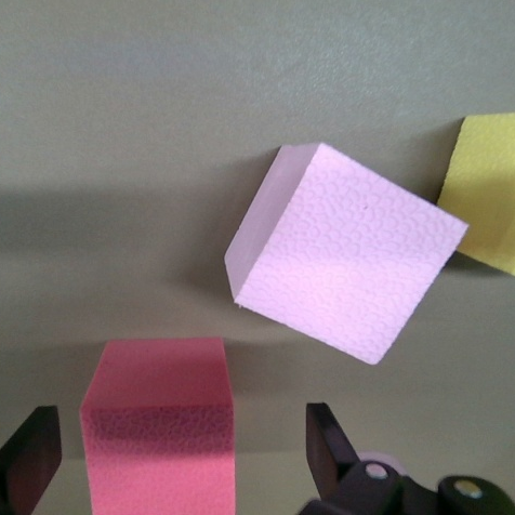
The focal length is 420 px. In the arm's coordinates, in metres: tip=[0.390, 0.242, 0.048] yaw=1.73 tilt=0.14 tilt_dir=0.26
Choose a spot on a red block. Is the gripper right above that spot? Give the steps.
Red block: at (157, 423)
Going straight down, the gripper lands at: (183, 409)
Error right in the picture ≈ -0.011 m
Error up in the picture ≈ -0.003 m
Picture right, in the arm's axes = (cos(yaw), sin(yaw)) = (cos(1.73), sin(1.73)) = (-0.159, 0.987)
Picture up, in the arm's axes = (-sin(yaw), cos(yaw)) = (-0.987, -0.159)
Move = error right * picture right + error up * picture up = -0.011 * (-0.159, 0.987) + (-0.003) * (-0.987, -0.159) = (0.005, -0.010) m
New position = tip + move = (0.390, 0.242) + (0.005, -0.010) = (0.395, 0.232) m
Distance to move = sqrt(0.005^2 + (-0.010)^2) = 0.011 m
Lined up (within 0.02 m)? 0.011 < 0.02, so yes
